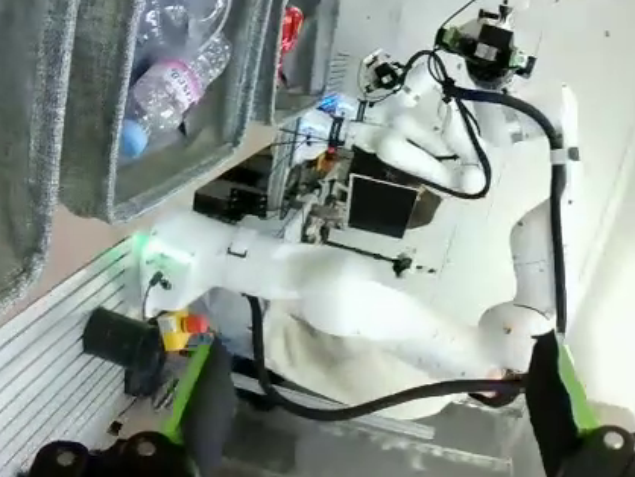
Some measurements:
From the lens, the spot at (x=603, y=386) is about 2.96 meters away.
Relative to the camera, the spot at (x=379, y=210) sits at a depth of 2.94 meters.
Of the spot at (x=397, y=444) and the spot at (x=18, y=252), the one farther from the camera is the spot at (x=397, y=444).
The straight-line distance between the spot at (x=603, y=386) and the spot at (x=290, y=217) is 2.24 meters.
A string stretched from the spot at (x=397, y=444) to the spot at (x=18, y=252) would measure 3.33 meters.
